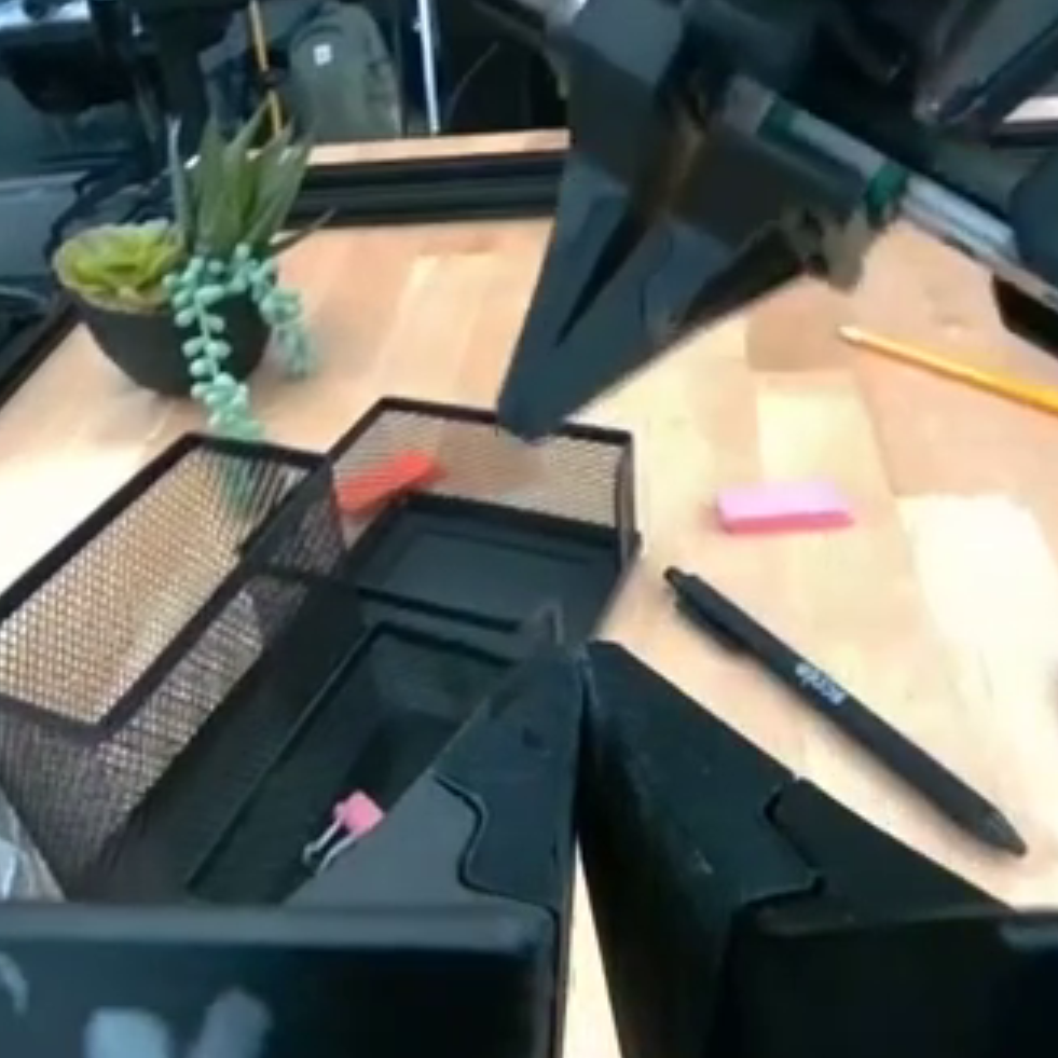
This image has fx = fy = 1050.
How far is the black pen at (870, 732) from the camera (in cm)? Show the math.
Physical size ~ 13.9 cm
Edges: (670, 574), (1023, 853)
Size in the image = sqrt((1023 - 670)**2 + (853 - 574)**2) = 450 px
Distance = focal length * physical size / size in the image = 1050 * 13.9 / 450 = 32.4 cm
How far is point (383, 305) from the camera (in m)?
0.59
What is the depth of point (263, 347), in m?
0.52
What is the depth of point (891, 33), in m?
0.19
